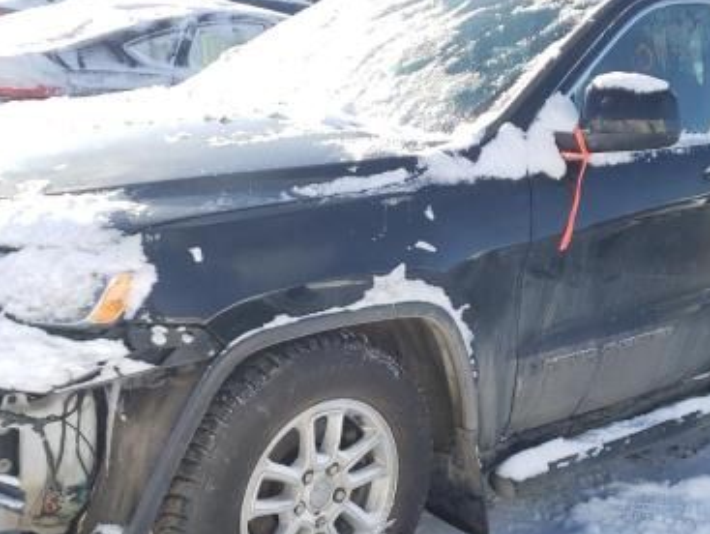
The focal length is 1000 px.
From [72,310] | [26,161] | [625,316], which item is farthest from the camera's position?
[625,316]

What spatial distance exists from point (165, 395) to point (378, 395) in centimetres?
60

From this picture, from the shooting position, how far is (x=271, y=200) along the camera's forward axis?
2.47 meters

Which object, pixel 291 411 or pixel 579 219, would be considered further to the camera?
pixel 579 219

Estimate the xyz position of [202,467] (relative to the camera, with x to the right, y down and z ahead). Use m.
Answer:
(-0.37, 0.48, 2.39)

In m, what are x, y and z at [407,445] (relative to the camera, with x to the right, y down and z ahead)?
(0.15, 0.50, 2.77)

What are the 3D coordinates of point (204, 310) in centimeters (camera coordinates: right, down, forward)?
(-34, 10, 229)

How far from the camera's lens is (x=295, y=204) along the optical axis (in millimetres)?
2484

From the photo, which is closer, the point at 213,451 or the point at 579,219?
the point at 213,451

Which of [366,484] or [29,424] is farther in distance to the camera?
[366,484]

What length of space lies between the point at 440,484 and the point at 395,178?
1.00 m

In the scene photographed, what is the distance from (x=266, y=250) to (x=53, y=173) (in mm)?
604

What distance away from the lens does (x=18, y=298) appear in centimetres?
220

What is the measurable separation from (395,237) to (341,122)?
643 millimetres

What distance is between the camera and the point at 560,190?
116 inches

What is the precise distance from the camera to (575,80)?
3.08 metres

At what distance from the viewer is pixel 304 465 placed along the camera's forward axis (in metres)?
2.62

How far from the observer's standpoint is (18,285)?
7.26ft

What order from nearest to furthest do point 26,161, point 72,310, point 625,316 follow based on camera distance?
point 72,310 → point 26,161 → point 625,316

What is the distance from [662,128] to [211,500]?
1.67m

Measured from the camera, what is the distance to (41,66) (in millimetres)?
6503

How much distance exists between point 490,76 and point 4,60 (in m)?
4.21

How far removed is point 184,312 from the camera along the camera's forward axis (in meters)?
2.26
